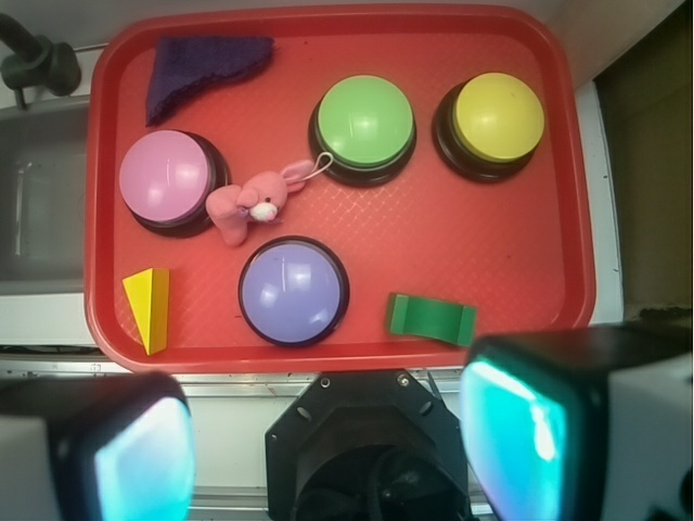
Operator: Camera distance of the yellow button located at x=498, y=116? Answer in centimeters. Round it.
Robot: 26cm
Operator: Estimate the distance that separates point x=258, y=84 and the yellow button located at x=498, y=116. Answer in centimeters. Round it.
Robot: 20cm
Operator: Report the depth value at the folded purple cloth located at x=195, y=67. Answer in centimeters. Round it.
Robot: 29cm
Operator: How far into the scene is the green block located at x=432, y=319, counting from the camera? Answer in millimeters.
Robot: 270mm
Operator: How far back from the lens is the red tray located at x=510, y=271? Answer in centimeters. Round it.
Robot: 29cm
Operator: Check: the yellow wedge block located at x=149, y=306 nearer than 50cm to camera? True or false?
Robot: true
